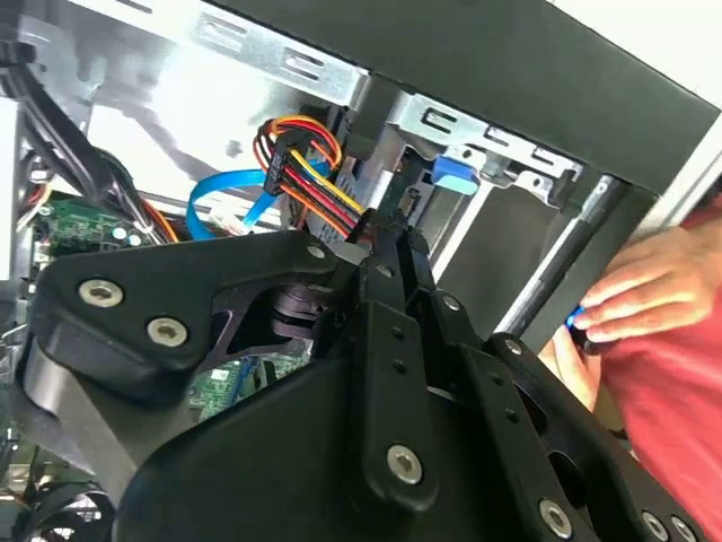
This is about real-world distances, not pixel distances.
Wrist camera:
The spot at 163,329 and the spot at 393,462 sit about 4 cm from each other.
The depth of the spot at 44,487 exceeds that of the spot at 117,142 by 7 cm.
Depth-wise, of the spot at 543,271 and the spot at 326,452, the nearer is the spot at 326,452.
